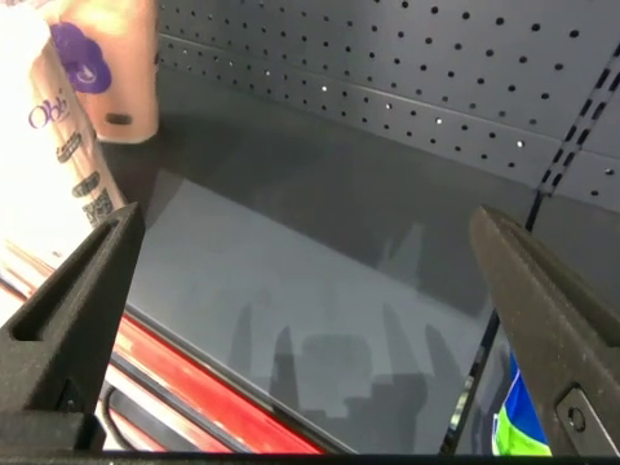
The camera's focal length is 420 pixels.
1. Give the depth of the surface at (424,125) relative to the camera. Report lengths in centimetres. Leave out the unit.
42.3
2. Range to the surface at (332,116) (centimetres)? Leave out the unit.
47.0
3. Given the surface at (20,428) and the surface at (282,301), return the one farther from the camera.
surface at (282,301)
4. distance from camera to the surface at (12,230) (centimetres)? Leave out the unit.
33.2
